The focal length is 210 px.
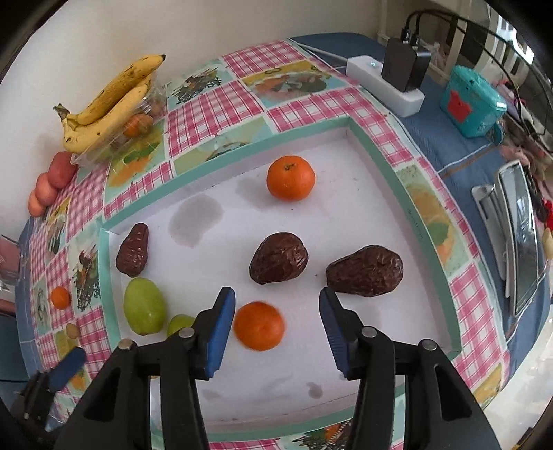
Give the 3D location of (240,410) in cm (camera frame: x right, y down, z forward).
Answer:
(-3.0, 14.7, 13.5)

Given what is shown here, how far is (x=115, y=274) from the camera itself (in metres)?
0.18

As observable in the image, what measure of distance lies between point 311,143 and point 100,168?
0.34m

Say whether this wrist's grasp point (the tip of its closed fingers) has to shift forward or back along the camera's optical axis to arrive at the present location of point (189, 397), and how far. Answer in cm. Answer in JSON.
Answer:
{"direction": "back", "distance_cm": 8.5}

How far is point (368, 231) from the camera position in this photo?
0.534ft

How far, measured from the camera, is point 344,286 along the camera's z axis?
13.6 cm

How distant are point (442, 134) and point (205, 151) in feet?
0.94

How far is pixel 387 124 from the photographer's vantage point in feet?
0.61

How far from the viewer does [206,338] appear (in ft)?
0.23

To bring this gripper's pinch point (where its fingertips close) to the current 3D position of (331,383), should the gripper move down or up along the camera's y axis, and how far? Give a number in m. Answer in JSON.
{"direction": "down", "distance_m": 0.077}

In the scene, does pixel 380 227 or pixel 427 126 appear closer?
pixel 380 227

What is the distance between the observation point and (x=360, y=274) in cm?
12.9

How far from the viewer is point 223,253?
0.574 feet

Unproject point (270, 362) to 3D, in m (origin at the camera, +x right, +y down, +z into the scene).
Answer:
(-0.004, 0.096, 0.145)

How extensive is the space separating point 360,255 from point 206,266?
0.406 ft

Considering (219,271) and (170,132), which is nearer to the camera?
(219,271)

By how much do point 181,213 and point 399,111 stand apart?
277mm

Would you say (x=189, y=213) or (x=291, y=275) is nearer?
(x=291, y=275)

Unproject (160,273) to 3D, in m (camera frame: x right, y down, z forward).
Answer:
(-0.110, 0.034, 0.179)

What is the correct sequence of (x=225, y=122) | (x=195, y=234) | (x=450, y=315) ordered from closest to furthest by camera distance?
(x=450, y=315), (x=195, y=234), (x=225, y=122)

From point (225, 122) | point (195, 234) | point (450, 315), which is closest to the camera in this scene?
point (450, 315)

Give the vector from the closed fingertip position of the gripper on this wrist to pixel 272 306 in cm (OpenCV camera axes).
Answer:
(-0.3, 1.2, 1.7)

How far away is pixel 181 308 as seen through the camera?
16.7cm

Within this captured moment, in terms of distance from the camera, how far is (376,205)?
16.8 cm

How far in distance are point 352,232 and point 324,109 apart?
142 mm

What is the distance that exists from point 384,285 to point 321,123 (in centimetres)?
14.3

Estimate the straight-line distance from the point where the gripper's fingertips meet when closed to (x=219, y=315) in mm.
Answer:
50
